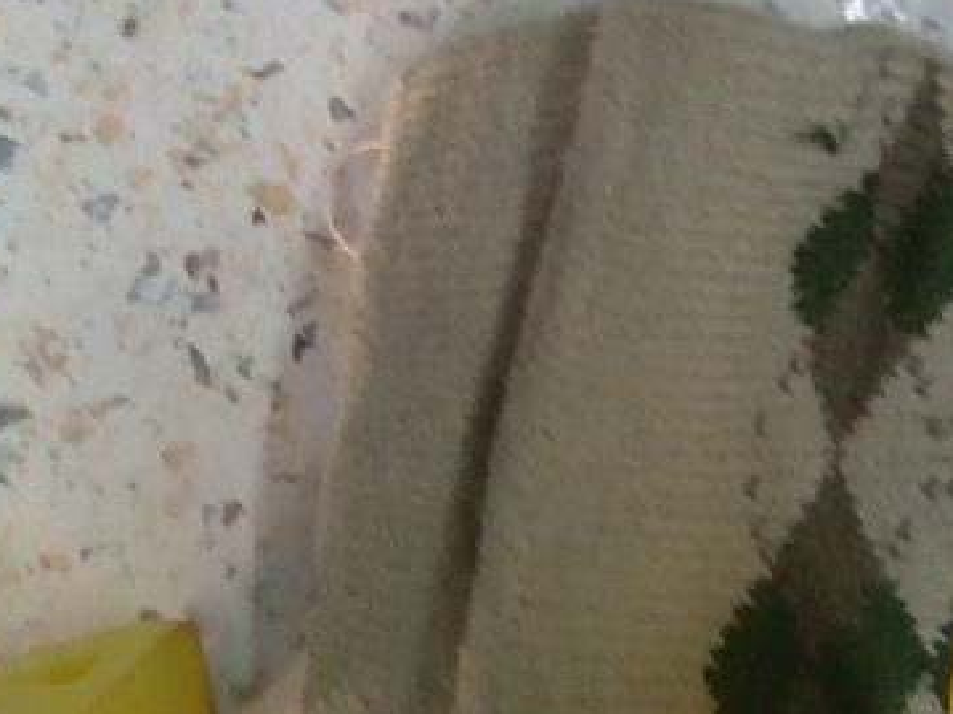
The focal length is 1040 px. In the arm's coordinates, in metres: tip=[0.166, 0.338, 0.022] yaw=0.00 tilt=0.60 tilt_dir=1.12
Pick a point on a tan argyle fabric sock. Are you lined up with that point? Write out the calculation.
Tan argyle fabric sock: pixel (773, 431)
Where the gripper would land, going straight down: (579, 667)
Offset right in the image ~ 0.020 m
Offset up in the image ~ 0.020 m
Image right, in the arm's axes = (cos(yaw), sin(yaw)) = (cos(0.00), sin(0.00)) = (1.000, 0.000)
Image up, in the arm's axes = (-sin(yaw), cos(yaw)) = (0.000, 1.000)
Move = offset right * image right + offset up * image up = 0.020 * (1.000, 0.000) + 0.020 * (0.000, 1.000) = (0.020, 0.020) m
Target = tip + move = (0.166, 0.338) + (0.020, 0.020) = (0.186, 0.358) m
Distance to move = sqrt(0.020**2 + 0.020**2) = 0.028 m
Lined up (within 0.02 m)? 0.028 >= 0.02, so no
